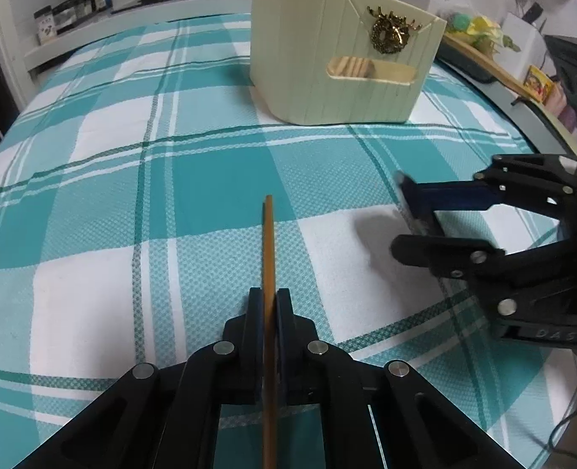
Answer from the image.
Operator: how far away is the spot at pixel (244, 83) from the camera in this shot
(in m) Roughly is fine.
Robot: 0.24
Operator: the depth at the spot at pixel (385, 110) in m? Roughly is fine.
Robot: 0.22
Operator: Tell me whether the spot at pixel (216, 283) is closer to the camera than the spot at pixel (408, 140). Yes or no?
Robot: yes
Operator: what depth is the spot at pixel (219, 190) at
(in m) Roughly is fine.
Robot: 0.16
Operator: which one closer to camera, the spot at pixel (277, 432) or the spot at pixel (299, 373)?
Robot: spot at pixel (299, 373)
